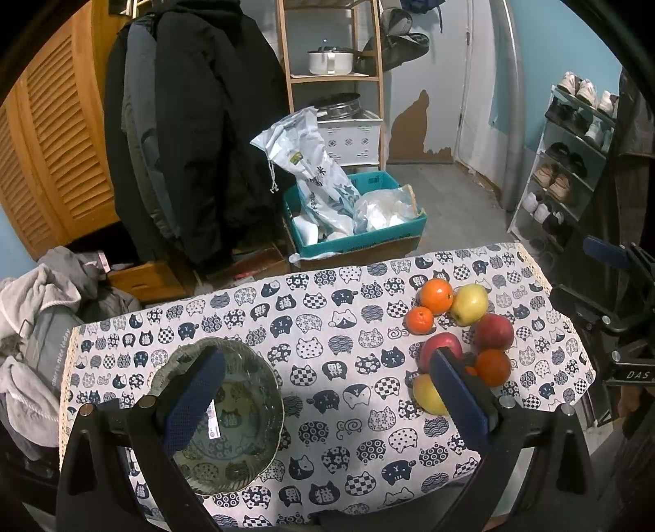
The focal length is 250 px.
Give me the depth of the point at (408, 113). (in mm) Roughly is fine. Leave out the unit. 1369
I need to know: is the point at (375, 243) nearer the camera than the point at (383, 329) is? Nope.
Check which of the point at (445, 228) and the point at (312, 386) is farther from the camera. point at (445, 228)
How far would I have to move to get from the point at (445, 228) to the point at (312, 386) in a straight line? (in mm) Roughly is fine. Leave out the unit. 1113
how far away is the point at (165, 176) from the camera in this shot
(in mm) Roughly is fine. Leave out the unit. 450
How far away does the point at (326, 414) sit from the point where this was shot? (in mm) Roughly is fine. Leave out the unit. 306
